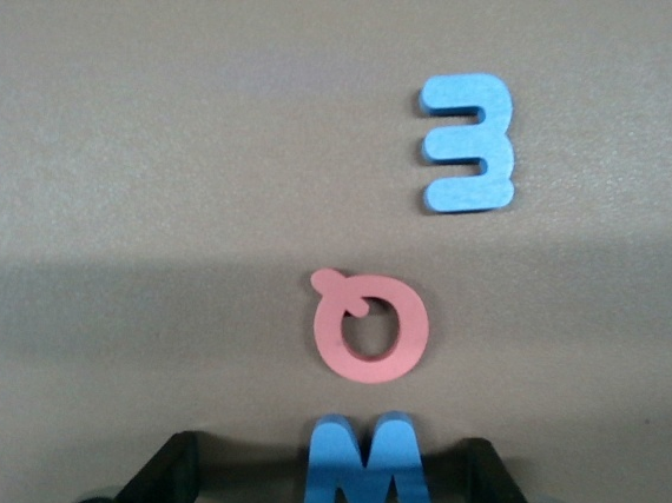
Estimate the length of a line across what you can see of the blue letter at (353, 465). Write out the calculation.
Physical size ≈ 3.4 cm
Endpoints: (308, 468), (421, 463)
Apparent size = √((421 - 308)² + (468 - 463)²) = 113 px
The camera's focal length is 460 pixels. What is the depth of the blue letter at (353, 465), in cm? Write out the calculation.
Distance from the camera = focal length · physical size / apparent size = 460 · 3.4 / 113 = 13.8 cm
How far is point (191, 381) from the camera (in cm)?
13.9
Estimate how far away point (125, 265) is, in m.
0.136
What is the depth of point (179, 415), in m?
0.141
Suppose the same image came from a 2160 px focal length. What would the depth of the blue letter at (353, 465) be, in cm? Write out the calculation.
Distance from the camera = focal length · physical size / apparent size = 2160 · 3.4 / 113 = 65.0 cm
